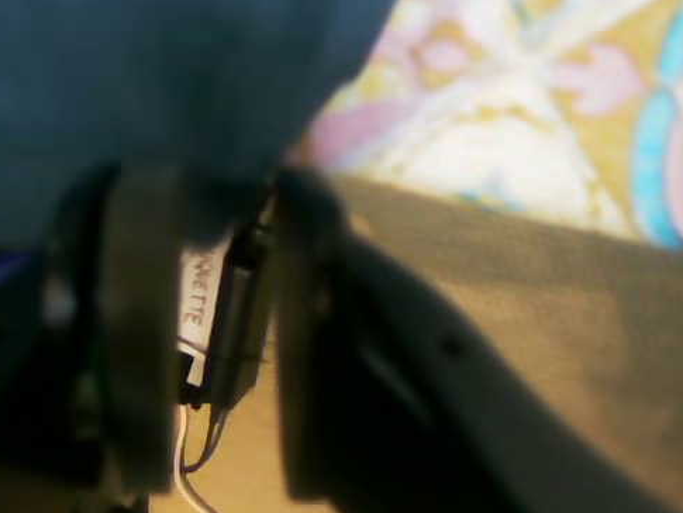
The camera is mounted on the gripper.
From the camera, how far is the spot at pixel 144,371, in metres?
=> About 0.089 m.
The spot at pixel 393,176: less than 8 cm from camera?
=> No.
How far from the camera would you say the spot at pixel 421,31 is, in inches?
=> About 5.5 in.
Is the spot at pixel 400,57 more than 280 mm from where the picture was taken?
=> No.
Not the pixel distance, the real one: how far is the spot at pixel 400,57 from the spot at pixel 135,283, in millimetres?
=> About 74 mm.
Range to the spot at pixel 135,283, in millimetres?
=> About 89 mm.
